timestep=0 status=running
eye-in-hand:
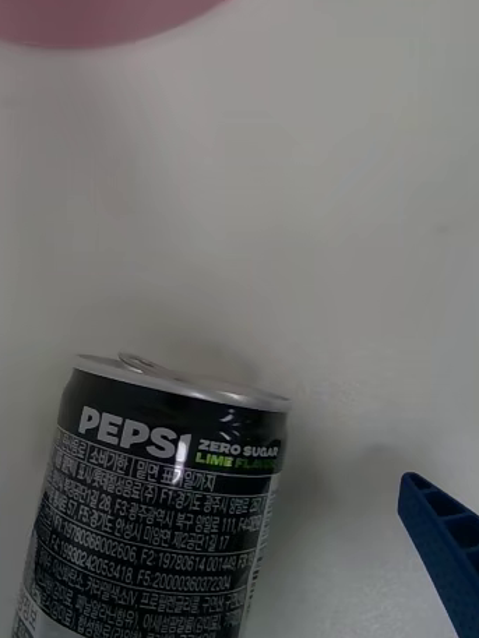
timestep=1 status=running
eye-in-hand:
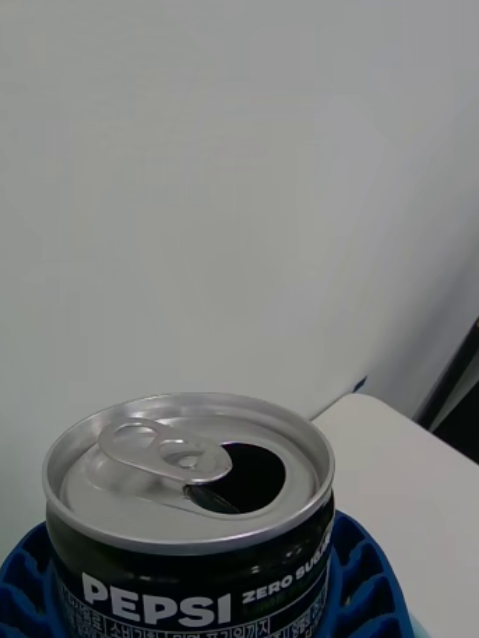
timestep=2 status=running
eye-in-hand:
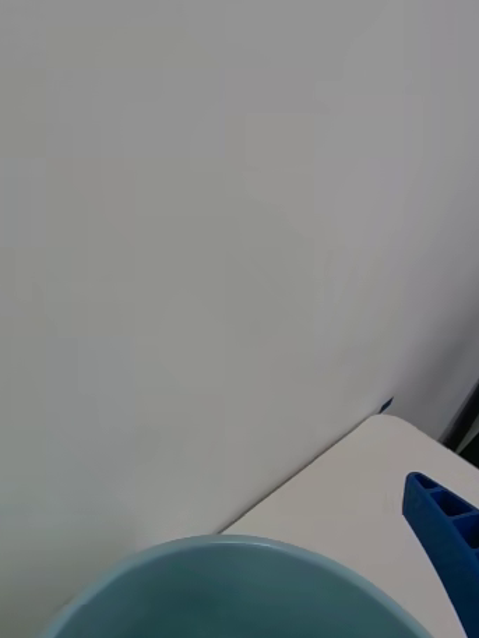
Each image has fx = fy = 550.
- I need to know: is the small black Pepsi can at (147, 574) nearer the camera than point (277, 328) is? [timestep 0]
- Yes
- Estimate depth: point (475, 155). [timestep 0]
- 16.1 centimetres
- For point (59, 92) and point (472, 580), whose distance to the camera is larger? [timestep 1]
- Point (472, 580)
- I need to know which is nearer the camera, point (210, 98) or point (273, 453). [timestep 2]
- Point (210, 98)
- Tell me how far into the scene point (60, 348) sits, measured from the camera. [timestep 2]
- 23.7 centimetres
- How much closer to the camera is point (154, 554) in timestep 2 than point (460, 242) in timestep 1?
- 49.3 centimetres
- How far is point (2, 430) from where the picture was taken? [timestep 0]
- 14.6 centimetres
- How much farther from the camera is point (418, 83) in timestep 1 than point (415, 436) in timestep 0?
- 23.8 centimetres
